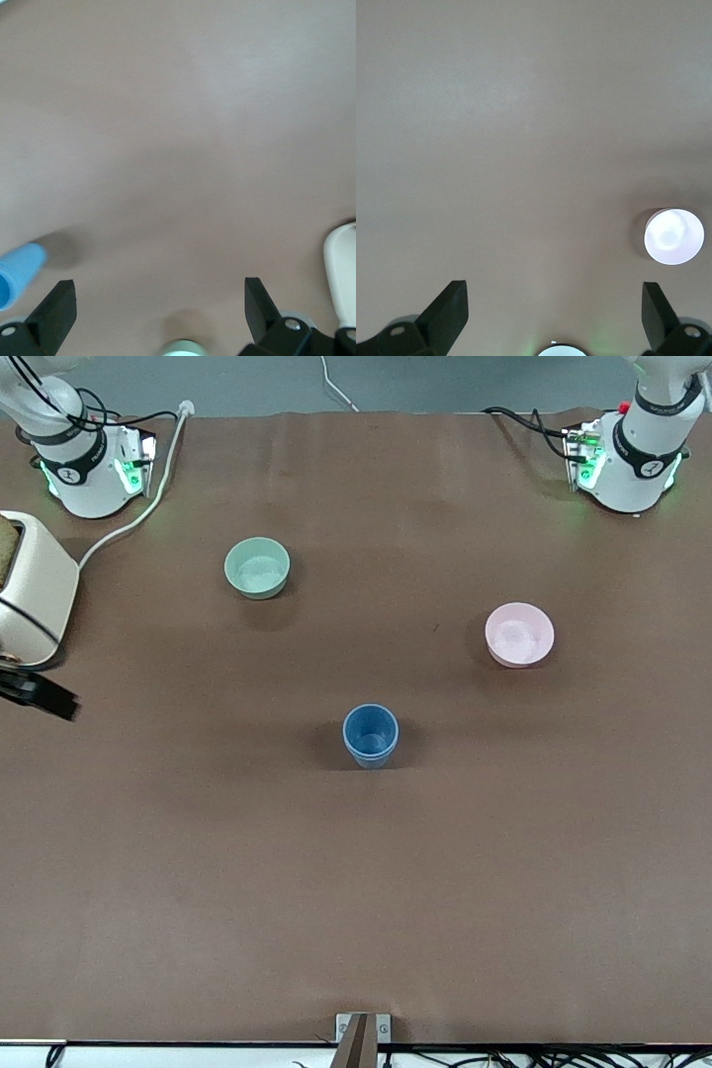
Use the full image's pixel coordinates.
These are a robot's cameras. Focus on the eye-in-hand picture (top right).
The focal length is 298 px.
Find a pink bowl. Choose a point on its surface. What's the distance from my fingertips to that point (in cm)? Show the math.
Where the fingertips would meet: at (554, 299), depth ≈ 16.4 cm
Pink bowl: at (673, 236), depth ≈ 62.9 cm
Forward = object depth - fingertip depth = 62.9 - 16.4 = 46.5 cm
Right of the fingertips ≈ 22.4 cm
Down from the fingertips ≈ 4.2 cm
Distance = √(forward² + right² + down²) = √(46.5² + 22.4² + 4.2²) = 51.8 cm
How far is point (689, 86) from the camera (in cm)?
56.5
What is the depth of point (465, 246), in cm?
64.6
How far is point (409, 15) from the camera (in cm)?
54.4
